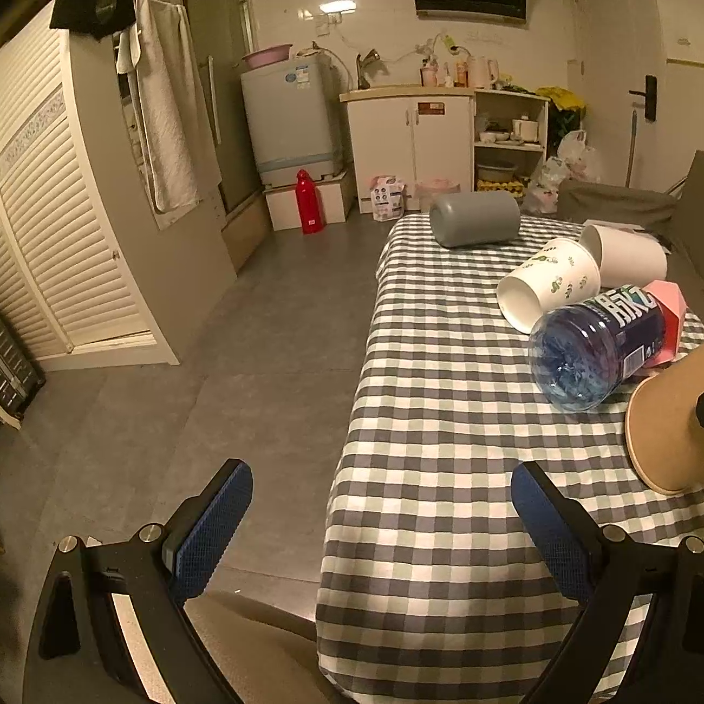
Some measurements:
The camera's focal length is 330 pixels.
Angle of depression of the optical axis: 41°
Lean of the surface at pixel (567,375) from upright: 6°
